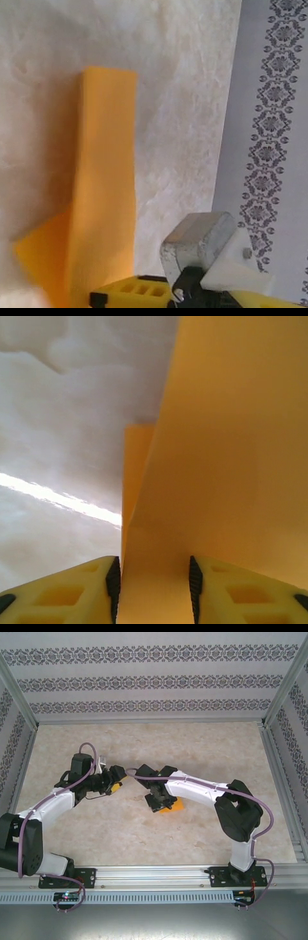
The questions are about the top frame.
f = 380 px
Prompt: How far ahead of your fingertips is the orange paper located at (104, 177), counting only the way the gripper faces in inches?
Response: 8

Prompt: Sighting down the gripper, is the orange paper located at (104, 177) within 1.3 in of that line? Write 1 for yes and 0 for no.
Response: 0

